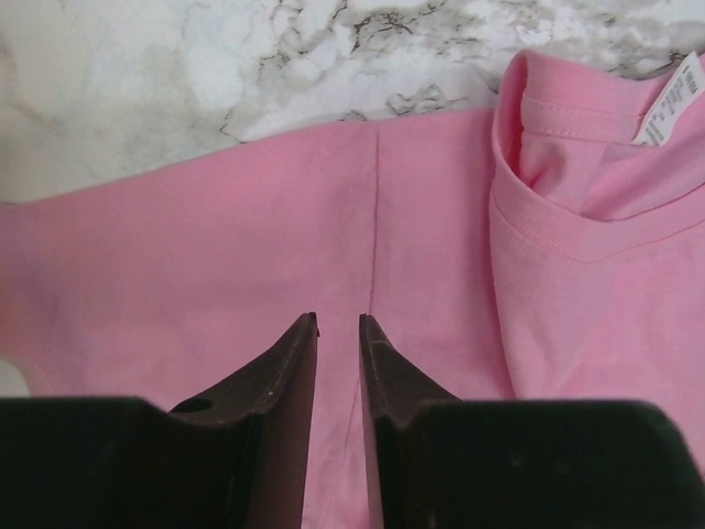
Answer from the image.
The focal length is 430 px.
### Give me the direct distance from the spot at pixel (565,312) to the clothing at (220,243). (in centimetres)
They're about 15.5 cm apart.

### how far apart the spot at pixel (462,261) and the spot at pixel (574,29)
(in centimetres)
It comes to 11.4 cm.

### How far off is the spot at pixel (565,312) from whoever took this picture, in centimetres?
The camera is 18.9 cm from the spot at pixel (565,312).

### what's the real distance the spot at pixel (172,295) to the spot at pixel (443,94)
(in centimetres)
Roughly 14.9 cm in a straight line.

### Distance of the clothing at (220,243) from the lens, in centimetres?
Looks like 18.9 cm.

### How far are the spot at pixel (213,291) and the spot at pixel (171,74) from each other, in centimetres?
Somewhere around 9.2 cm.

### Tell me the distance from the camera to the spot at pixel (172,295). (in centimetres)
Estimated at 19.2 cm.

